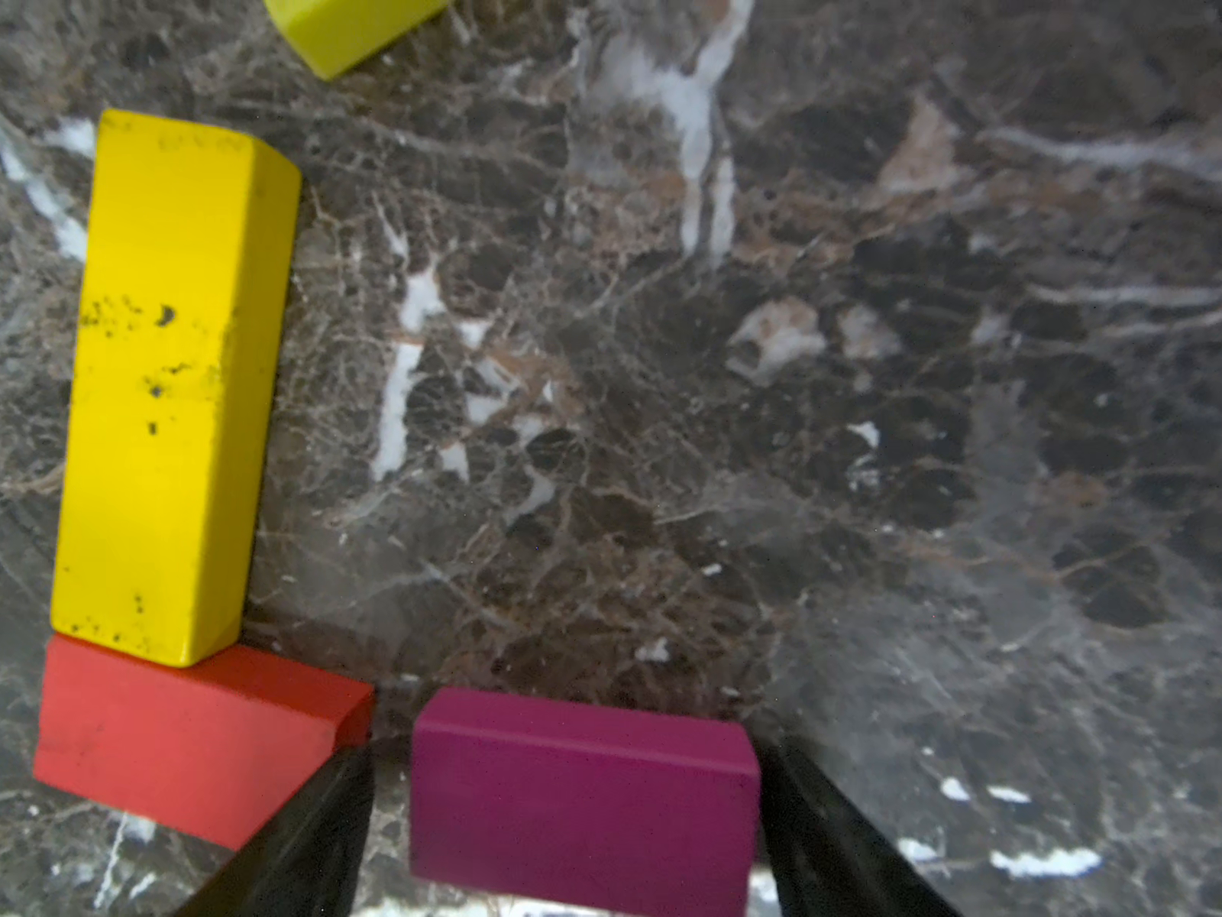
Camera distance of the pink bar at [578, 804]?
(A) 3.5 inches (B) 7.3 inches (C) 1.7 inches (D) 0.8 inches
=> A
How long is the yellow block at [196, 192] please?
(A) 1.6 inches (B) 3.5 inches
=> B
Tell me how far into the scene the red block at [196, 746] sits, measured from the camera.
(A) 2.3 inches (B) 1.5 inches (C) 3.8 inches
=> C
